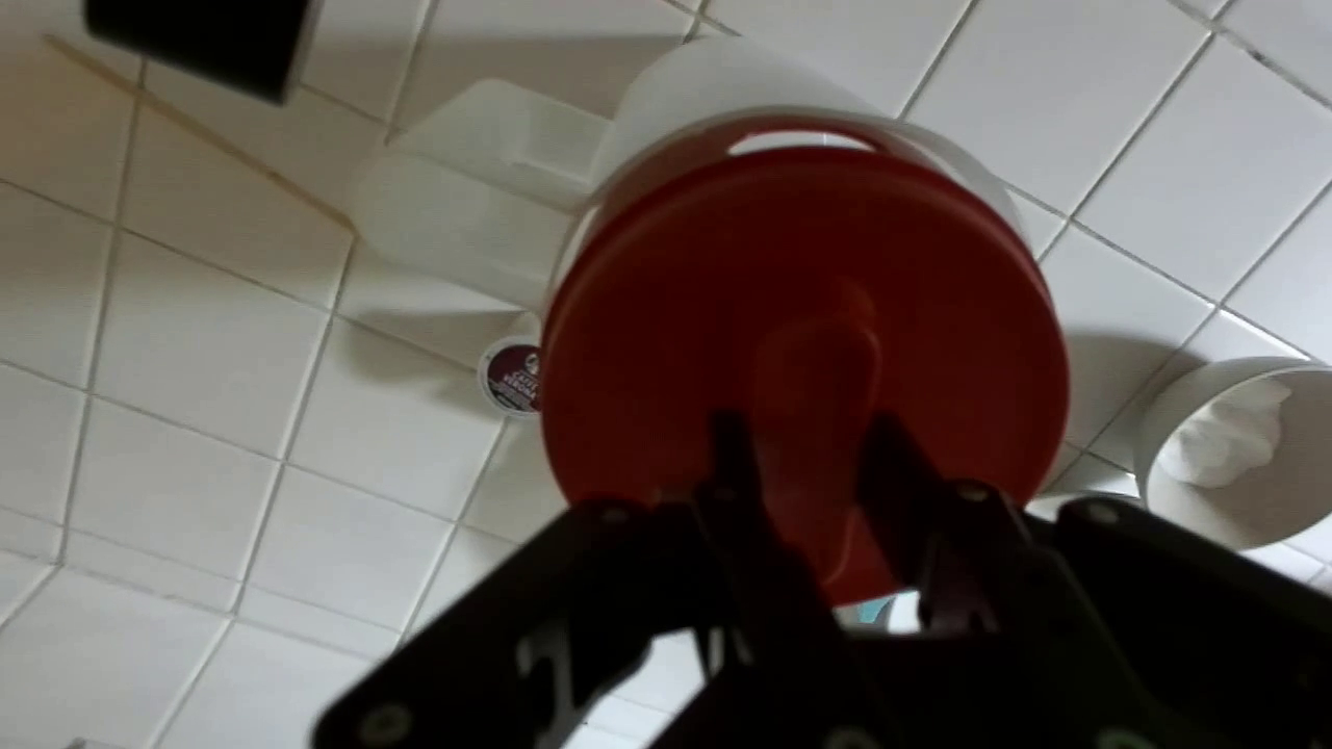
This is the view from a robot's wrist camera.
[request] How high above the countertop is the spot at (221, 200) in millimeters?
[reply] It's 0 mm up.
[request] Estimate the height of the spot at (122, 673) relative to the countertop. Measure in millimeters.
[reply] Its height is 56 mm.
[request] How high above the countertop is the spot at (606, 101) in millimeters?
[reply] It's 0 mm up.
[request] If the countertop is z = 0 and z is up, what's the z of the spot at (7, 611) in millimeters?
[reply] Its height is 36 mm.
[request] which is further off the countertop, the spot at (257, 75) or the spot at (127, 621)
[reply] It's the spot at (257, 75).
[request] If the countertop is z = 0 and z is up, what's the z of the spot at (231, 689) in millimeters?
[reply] It's 48 mm up.
